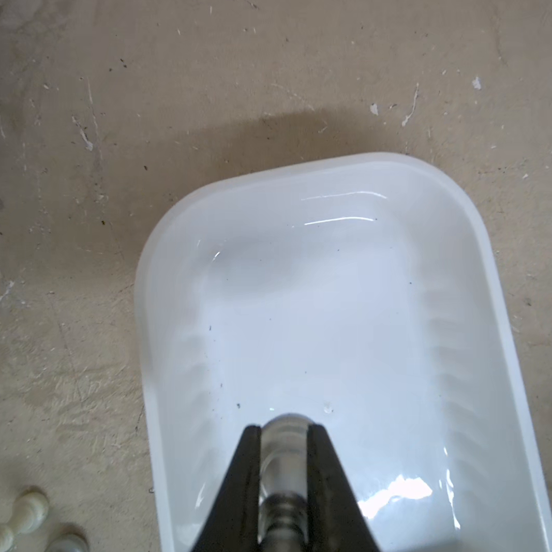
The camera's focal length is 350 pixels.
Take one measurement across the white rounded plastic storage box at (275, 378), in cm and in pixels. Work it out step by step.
Physical span ≈ 16.3 cm
Edges: (144, 393), (515, 353)
Span in pixels = sqrt((515 - 144)^2 + (393 - 353)^2) = 373 px
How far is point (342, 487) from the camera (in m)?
0.072
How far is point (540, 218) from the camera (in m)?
0.226
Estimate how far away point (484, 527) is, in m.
0.188
